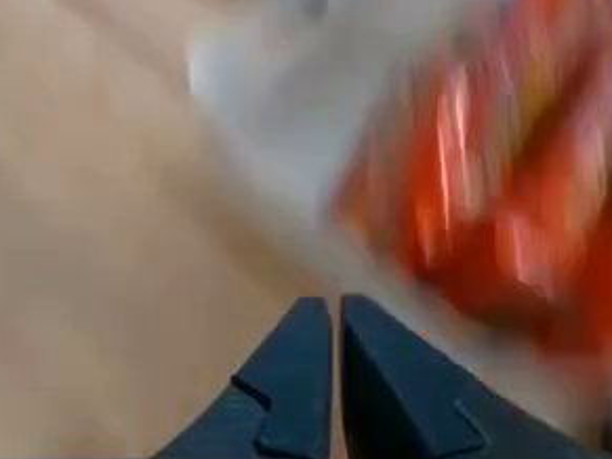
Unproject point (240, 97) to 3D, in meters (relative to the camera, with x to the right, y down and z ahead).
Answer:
(-0.035, -0.069, 0.358)

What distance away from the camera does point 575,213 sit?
19.9 cm

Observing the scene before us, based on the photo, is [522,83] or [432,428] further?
[522,83]

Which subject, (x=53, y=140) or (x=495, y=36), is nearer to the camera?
(x=495, y=36)

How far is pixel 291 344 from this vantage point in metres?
0.085

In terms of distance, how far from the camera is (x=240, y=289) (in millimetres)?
304

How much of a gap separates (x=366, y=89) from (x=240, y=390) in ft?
1.009

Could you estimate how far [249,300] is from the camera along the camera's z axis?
302mm

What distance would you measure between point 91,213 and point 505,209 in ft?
0.642

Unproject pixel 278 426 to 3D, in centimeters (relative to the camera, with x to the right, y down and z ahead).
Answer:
(-0.3, 1.8, 6.5)

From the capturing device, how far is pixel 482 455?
0.061 meters

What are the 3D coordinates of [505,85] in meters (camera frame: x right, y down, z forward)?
(0.065, -0.047, 0.224)

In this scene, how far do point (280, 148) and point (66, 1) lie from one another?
6.29 inches

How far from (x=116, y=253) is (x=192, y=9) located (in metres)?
0.160

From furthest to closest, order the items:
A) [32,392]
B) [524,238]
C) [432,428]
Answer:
[32,392] → [524,238] → [432,428]

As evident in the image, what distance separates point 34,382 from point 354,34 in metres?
0.234

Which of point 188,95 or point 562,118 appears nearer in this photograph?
point 562,118

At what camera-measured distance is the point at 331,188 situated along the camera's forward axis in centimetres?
33.5

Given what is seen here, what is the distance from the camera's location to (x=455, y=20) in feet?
1.056

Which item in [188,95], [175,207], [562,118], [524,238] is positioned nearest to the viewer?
[524,238]

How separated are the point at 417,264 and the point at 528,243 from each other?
36 mm

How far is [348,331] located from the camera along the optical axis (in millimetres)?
90

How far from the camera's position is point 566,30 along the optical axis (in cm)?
23.1
